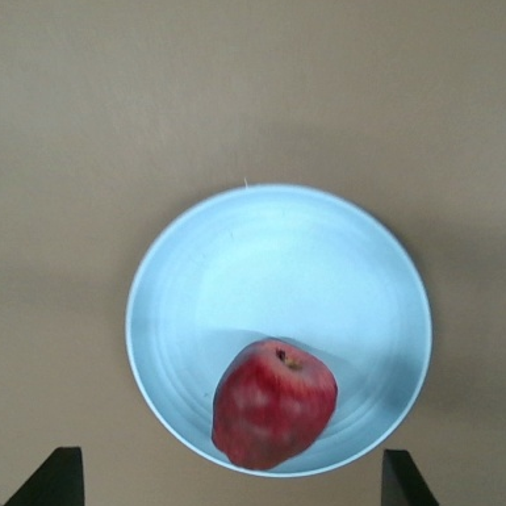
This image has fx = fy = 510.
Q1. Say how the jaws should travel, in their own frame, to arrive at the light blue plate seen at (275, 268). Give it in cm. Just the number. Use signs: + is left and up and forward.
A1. -1.7, 5.8, 18.5

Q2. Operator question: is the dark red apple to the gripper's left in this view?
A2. no

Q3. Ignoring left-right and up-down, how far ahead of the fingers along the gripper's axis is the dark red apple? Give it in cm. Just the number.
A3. 14.5

